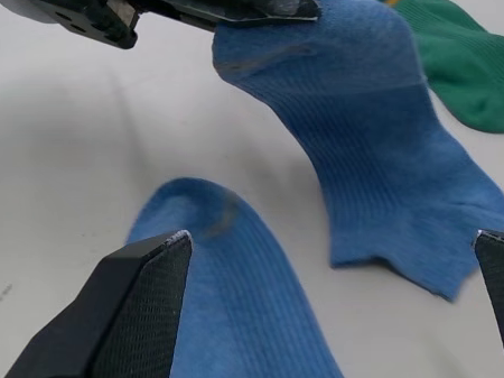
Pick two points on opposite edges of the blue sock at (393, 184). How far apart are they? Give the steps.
Actual span ≈ 13.4 cm
Edges: (298, 24), (457, 291)
Span in pixels = √((457 − 298)² + (291 − 24)²) = 311 px
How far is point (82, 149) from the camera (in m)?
0.278
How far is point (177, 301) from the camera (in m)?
0.095
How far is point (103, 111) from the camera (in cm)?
30.5
